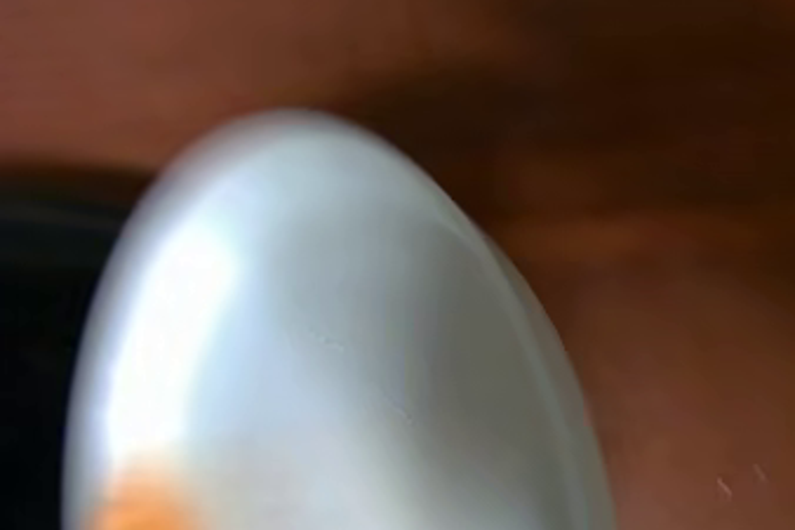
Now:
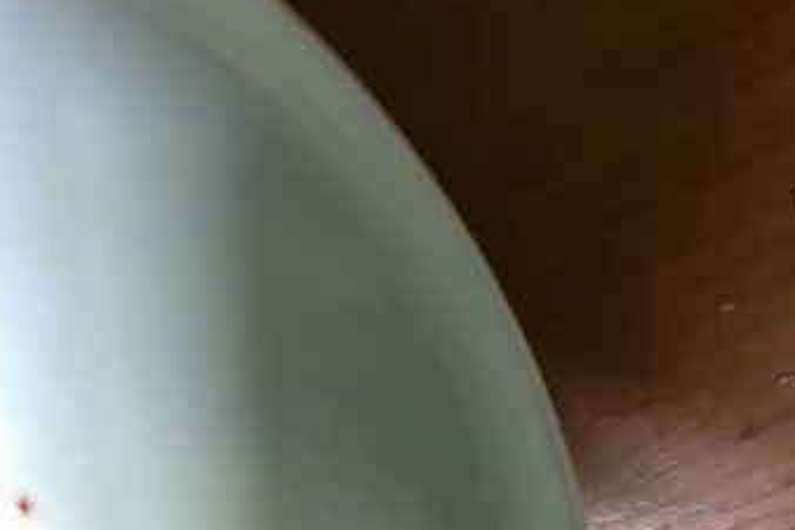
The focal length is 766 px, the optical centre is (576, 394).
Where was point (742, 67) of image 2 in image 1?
[706, 426]
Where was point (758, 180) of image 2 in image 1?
[705, 478]
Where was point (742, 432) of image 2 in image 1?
out of view
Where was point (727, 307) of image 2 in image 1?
out of view
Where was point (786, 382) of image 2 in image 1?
out of view
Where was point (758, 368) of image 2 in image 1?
out of view
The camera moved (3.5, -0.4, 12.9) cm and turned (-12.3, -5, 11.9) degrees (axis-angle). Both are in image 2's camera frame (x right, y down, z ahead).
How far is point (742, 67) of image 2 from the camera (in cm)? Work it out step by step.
Match in image 1: (706, 426)
Lens distortion: small
Corrected for the turn = (706, 426) rotated by (12.3, 5, -11.9) degrees = (765, 224)
Parallax in y = 224 − 67 = 157 px
Pixels from centre = 224 − 394 = -170 px
Depth = (focal length × move down − pixels from centre × move ahead) / parallax = (766 × (-0.4) − (-170) × 12.9) / 157 = (-306.4 − (-2193)) / 157 = 1886.6 / 157 = 12.0 cm
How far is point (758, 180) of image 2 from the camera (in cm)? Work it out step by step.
Match in image 1: (705, 478)
Lens distortion: small
Corrected for the turn = (705, 478) rotated by (12.3, 5, -11.9) degrees = (773, 278)
Parallax in y = 278 − 180 = 98 px
Pixels from centre = 278 − 394 = -116 px
Depth = (focal length × move down − pixels from centre × move ahead) / parallax = (766 × (-0.4) − (-116) × 12.9) / 98 = (-306.4 − (-1496.4)) / 98 = 1190 / 98 = 12.1 cm
